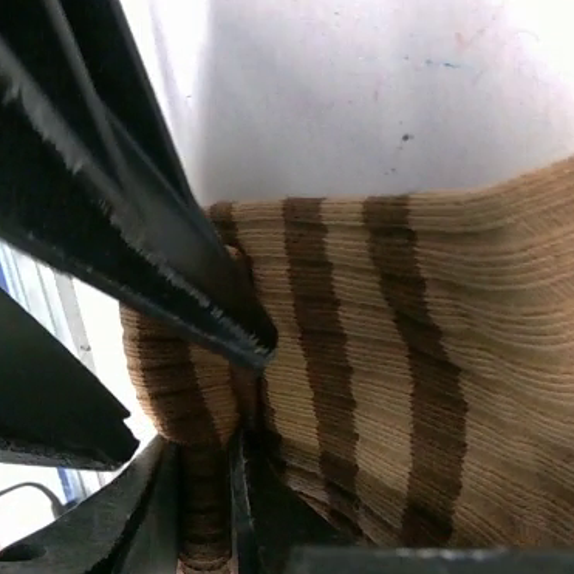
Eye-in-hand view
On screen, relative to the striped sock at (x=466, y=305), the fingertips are lower.
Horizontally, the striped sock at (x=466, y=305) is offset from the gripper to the right.
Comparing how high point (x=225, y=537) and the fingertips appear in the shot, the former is lower.
